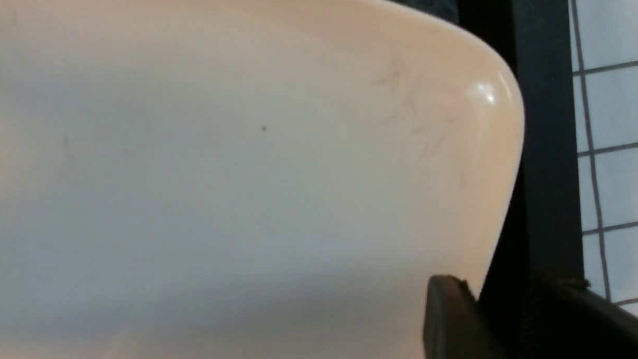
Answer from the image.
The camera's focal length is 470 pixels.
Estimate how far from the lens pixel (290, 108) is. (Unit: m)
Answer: Maybe 0.220 meters.
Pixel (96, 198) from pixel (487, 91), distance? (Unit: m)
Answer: It comes to 0.186 meters.
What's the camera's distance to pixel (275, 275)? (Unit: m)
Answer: Its depth is about 0.227 meters.
